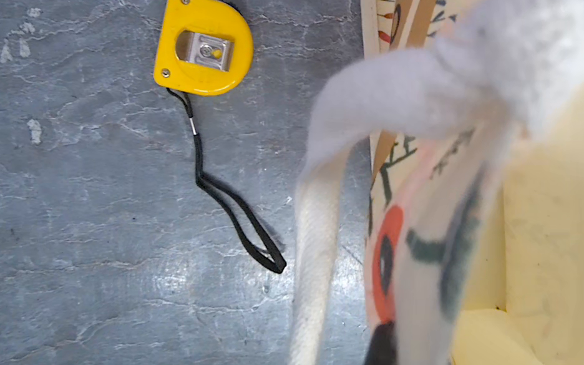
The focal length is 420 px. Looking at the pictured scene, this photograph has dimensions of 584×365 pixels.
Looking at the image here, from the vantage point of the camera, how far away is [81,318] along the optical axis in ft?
1.12

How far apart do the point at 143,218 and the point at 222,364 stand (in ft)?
0.38

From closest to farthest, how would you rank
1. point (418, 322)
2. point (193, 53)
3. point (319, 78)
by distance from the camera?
1. point (418, 322)
2. point (193, 53)
3. point (319, 78)

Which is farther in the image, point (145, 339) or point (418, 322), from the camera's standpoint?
point (145, 339)

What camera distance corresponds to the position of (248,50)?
11.02 inches

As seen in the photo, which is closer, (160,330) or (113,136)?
(113,136)

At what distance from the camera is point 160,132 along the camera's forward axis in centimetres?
31.1

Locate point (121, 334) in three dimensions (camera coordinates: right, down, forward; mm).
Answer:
(-108, 92, 344)

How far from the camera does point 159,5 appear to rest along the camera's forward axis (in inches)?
11.47

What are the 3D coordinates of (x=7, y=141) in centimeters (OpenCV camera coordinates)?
(-16.9, -2.8, 31.1)

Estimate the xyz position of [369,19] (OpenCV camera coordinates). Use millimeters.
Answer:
(56, -110, 288)

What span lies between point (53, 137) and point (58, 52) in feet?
0.17

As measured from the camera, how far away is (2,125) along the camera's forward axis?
0.31 metres

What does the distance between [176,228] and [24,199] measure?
90mm

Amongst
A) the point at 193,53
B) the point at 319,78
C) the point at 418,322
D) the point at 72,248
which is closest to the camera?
the point at 418,322

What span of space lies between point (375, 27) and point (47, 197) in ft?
0.78

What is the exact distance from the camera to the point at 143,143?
1.027 ft

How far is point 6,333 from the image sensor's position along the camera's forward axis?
0.34m

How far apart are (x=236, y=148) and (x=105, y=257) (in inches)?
4.22

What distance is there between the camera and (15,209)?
1.054ft

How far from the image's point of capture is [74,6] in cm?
29.1

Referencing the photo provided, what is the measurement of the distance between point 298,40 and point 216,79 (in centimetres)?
6.2
